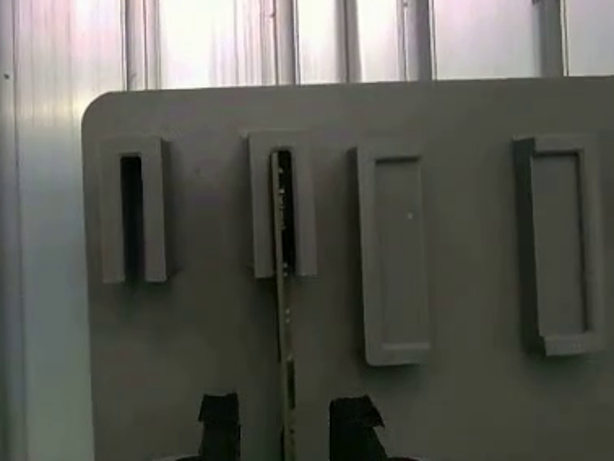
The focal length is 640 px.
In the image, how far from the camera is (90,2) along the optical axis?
0.574 feet

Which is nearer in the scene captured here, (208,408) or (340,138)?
(208,408)

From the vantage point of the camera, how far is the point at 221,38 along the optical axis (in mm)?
180

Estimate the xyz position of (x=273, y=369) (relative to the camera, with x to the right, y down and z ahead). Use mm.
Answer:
(-9, 37, 178)

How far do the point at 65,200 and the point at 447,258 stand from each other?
0.11 m

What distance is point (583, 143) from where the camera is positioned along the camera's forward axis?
0.18 m

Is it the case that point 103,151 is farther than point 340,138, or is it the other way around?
point 340,138

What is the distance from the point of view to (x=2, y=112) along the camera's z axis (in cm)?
17.5

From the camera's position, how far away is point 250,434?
0.18 metres

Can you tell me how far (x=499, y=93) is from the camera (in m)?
0.18

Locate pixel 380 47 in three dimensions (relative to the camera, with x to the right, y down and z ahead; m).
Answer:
(0.021, -0.053, 0.186)

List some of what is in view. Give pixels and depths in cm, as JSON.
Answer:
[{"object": "green memory stick", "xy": [283, 267], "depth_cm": 16.7}, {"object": "grey holder plate", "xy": [184, 346], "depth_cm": 17.5}]

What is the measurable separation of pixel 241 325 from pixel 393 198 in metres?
0.05

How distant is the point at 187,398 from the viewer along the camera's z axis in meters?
0.18

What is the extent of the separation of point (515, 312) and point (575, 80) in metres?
0.07

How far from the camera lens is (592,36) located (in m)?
0.19

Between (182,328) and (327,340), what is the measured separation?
0.129 ft
